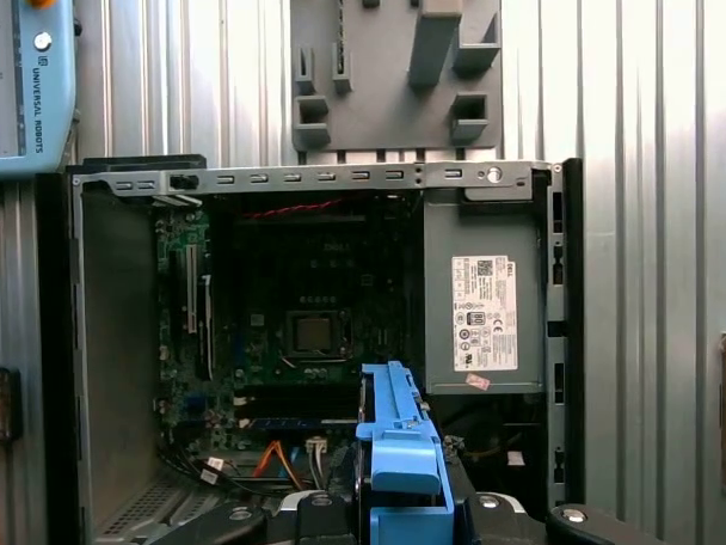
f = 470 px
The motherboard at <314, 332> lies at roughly 18.1 in from the camera.
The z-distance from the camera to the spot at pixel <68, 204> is 12.5 in.
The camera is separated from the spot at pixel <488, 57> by 17.6 in.
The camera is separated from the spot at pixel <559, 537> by 4.0 in.
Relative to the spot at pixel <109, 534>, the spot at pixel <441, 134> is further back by 4.7 in.
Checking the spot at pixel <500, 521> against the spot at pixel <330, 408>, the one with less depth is the spot at pixel <500, 521>.
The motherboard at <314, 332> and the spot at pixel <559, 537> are 14.5 in apart.
